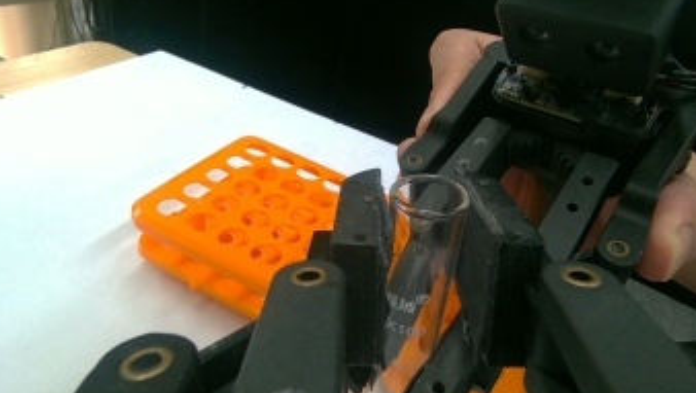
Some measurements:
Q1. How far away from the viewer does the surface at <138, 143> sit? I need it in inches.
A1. 15.9 inches

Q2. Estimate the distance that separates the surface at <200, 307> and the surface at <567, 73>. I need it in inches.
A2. 9.5 inches

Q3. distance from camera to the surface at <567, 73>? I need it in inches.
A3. 4.9 inches

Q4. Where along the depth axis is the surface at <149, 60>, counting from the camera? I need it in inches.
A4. 21.1 inches

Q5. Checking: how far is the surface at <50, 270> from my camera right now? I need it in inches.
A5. 11.0 inches

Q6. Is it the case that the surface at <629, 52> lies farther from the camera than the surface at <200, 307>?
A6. Nope

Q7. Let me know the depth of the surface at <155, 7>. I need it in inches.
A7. 52.6 inches

